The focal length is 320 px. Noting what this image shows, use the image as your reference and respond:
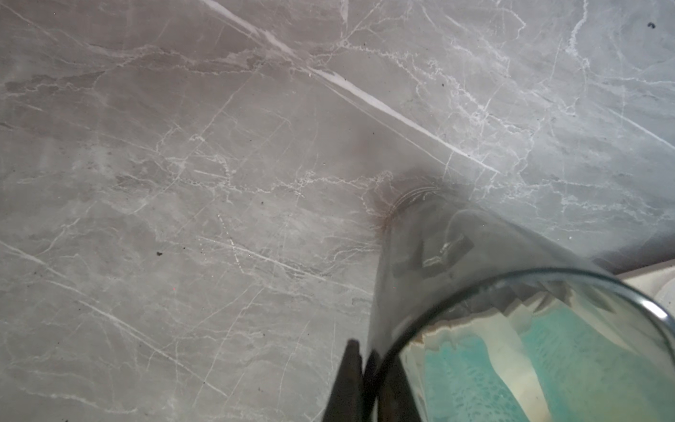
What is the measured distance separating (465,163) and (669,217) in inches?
5.50

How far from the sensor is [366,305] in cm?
22.7

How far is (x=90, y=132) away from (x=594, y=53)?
0.326 metres

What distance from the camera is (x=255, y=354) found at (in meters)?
0.244

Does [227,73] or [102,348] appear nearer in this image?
[227,73]

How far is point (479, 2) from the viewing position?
17.8cm

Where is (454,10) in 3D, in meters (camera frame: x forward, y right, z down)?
(0.181, 0.072, -0.116)

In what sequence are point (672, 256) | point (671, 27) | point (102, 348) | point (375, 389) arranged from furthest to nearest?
point (102, 348), point (672, 256), point (671, 27), point (375, 389)

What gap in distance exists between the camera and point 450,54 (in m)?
0.187

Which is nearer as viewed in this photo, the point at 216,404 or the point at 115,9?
the point at 115,9

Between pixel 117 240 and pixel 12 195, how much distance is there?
2.92 inches

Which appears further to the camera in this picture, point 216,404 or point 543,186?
point 216,404

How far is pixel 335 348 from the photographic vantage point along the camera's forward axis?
0.236 m

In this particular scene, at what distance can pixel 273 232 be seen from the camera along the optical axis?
0.224 m

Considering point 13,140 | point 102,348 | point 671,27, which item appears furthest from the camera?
point 102,348

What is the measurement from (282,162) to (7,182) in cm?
18.5

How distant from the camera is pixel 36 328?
258mm

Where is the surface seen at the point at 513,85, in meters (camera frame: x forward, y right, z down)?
(0.186, 0.111, -0.074)

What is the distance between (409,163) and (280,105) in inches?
3.55

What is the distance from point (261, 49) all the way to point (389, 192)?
11.7cm

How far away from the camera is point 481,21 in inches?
7.11

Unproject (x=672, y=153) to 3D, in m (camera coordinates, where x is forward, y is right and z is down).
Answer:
(0.183, 0.216, -0.034)

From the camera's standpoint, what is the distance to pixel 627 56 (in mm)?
174
